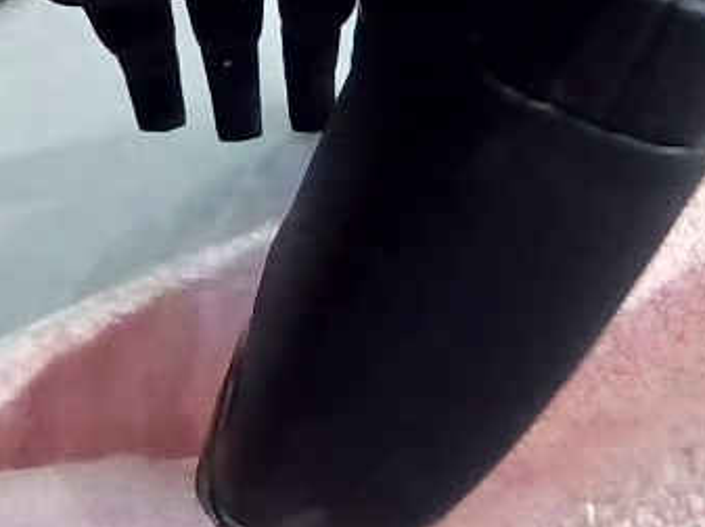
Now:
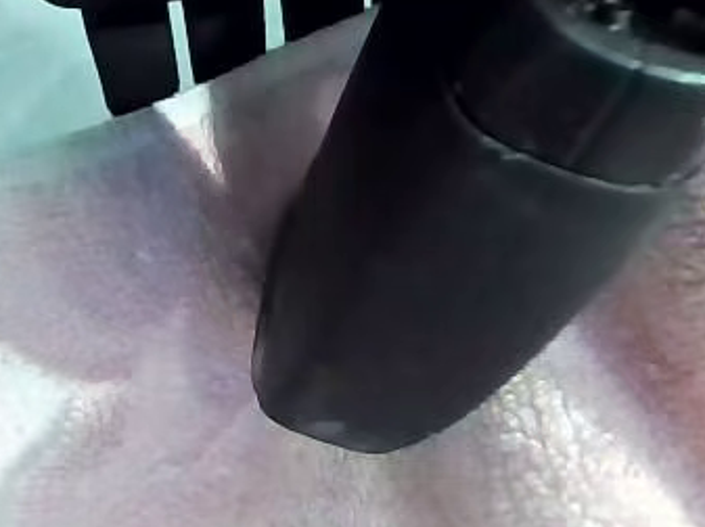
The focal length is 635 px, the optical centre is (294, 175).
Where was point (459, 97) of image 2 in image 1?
on the gripper
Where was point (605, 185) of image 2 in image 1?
on the gripper
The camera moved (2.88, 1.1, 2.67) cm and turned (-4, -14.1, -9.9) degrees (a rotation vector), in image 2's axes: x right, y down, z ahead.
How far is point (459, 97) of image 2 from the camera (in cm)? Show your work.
In image 1: it moves with the camera, so can't triangulate
Depth by eye ≈ 5.5 cm
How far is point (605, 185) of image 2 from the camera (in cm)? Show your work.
In image 1: it moves with the camera, so can't triangulate
Depth by eye ≈ 5.6 cm
